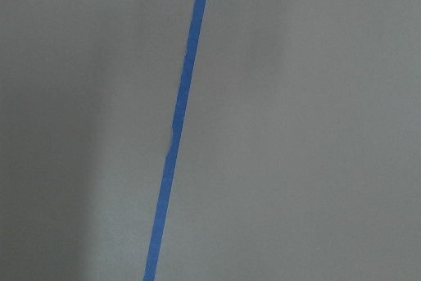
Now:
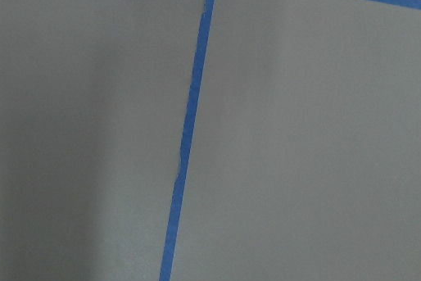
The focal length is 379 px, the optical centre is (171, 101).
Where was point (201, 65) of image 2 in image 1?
[197, 36]
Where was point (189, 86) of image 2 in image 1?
[184, 57]
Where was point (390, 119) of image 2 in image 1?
[391, 96]
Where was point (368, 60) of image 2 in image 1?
[371, 34]
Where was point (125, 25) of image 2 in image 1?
out of view
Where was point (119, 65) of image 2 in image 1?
[111, 33]
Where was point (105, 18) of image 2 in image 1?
out of view
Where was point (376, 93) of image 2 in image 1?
[377, 69]
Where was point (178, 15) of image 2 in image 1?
out of view
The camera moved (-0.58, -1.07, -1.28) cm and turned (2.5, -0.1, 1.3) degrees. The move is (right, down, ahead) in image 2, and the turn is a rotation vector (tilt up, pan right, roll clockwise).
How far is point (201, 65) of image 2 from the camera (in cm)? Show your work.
Match in image 1: (197, 36)
Lens distortion: small
Without the rotation = (197, 36) rotated by (-2.5, 0.1, -1.3) degrees = (196, 52)
Parallax in y = 52 − 65 = -13 px
Pixels from centre = 52 − 101 = -49 px
Depth = (focal length × move down − pixels from centre × move ahead) ÷ parallax = (379 × (-1.07) − (-49) × (-1.28)) ÷ (-13) = (-405.53 − 62.72) ÷ (-13) = -468.25 ÷ (-13) = 36.0 cm
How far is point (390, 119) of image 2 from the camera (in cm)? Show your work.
Match in image 1: (391, 96)
Lens distortion: small
Without the rotation = (391, 96) rotated by (-2.5, 0.1, -1.3) degrees = (392, 108)
Parallax in y = 108 − 119 = -11 px
Pixels from centre = 108 − 101 = 7 px
Depth = (focal length × move down − pixels from centre × move ahead) ÷ parallax = (379 × (-1.07) − 7 × (-1.28)) ÷ (-11) = (-405.53 − (-8.96)) ÷ (-11) = -396.57 ÷ (-11) = 36.1 cm
